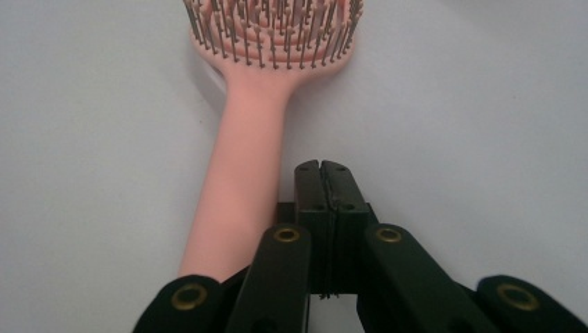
Looking through the camera, pixel (444,264) is about 4.3 in away.
Measured point to point, the hairbrush at (243,181) and pixel (229,211) are 0.6 in apart.
The segment joining pixel (36,208) and pixel (444,264) has a length of 5.8 in.
The camera sees the hairbrush at (243,181) at a depth of 3.6 in.
